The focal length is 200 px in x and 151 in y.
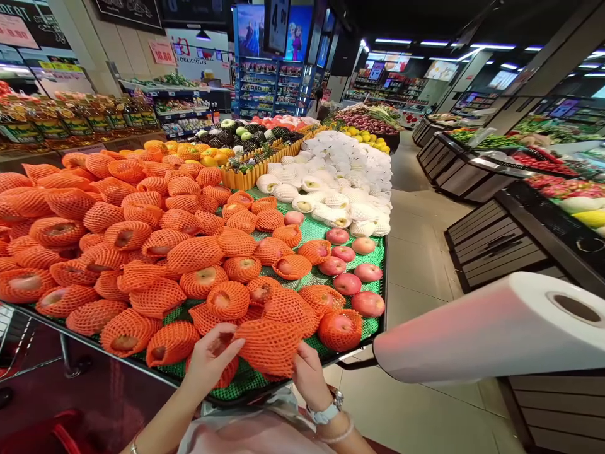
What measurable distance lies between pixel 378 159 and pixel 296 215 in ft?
4.016

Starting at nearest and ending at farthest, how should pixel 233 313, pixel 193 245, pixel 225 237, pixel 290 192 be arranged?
pixel 233 313
pixel 193 245
pixel 225 237
pixel 290 192

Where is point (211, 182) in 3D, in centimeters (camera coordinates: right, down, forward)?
(-35.5, -22.8, 73.8)

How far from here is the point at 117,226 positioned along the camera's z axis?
16.03 inches

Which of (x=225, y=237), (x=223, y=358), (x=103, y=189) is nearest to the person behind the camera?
(x=223, y=358)

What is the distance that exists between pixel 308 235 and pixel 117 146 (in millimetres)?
2086

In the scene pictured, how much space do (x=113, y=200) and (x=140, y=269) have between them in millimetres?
366

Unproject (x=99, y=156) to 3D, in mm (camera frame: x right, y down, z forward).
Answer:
(-689, -318, 605)

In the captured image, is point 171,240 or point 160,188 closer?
point 171,240

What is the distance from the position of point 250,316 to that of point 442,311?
0.354 m

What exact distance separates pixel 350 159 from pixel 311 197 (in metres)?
0.542

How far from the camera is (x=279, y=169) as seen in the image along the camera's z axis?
85.4 cm

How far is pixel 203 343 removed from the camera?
0.259 m

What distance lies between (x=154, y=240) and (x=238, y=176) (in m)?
0.444

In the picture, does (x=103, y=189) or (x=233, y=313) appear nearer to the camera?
(x=233, y=313)

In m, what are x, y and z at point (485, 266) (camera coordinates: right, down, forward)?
(1.805, 0.523, 2.196)

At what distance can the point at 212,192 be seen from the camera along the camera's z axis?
0.724m

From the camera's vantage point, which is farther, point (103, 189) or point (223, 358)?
point (103, 189)

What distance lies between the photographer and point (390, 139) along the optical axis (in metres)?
3.545

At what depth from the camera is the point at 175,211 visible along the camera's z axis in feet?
1.688

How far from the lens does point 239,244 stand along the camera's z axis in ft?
1.609

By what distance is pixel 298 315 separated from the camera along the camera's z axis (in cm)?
39.0

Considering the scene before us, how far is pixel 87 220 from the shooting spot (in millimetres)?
448
